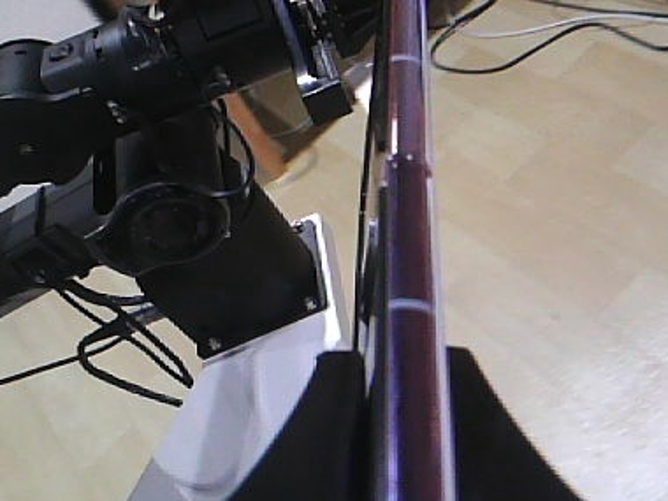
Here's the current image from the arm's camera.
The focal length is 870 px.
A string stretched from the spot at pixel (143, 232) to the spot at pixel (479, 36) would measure 1603mm.
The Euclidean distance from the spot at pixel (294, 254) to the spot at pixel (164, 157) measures 175mm.
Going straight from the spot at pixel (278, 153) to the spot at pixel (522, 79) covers 583mm.
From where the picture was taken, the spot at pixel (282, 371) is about 596mm away.
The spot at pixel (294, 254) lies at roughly 646mm from the camera.
